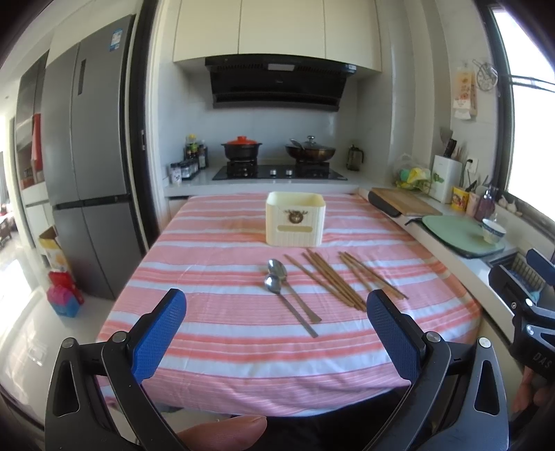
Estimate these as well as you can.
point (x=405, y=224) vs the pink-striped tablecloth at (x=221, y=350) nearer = the pink-striped tablecloth at (x=221, y=350)
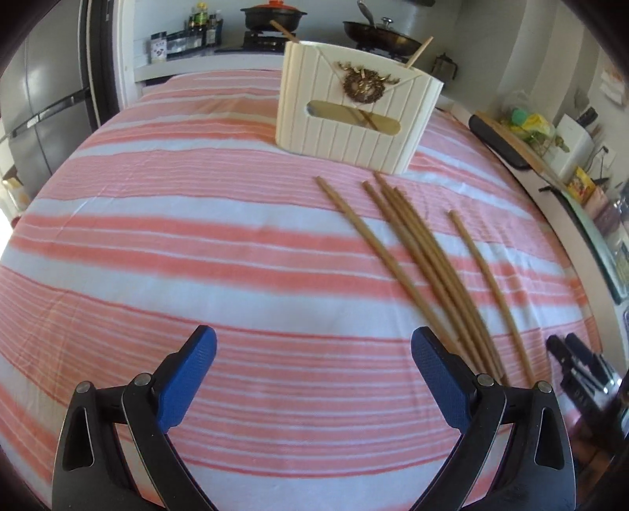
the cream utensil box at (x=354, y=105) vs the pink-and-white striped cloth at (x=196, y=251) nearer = the pink-and-white striped cloth
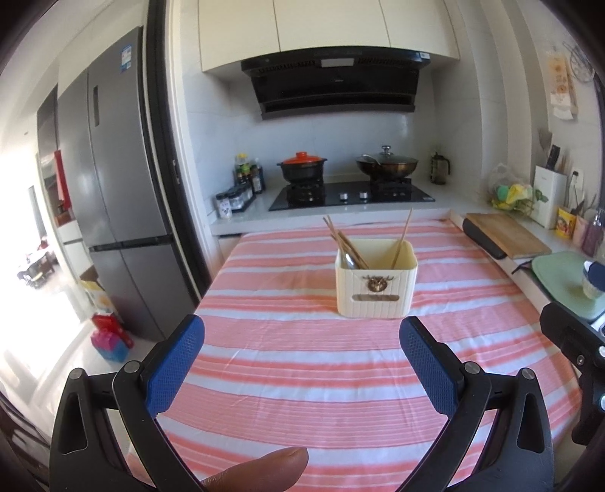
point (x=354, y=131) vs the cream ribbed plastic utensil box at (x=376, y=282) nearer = the cream ribbed plastic utensil box at (x=376, y=282)
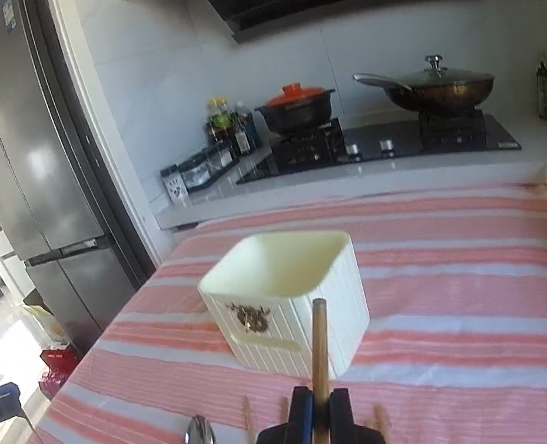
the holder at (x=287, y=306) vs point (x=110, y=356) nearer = the holder at (x=287, y=306)
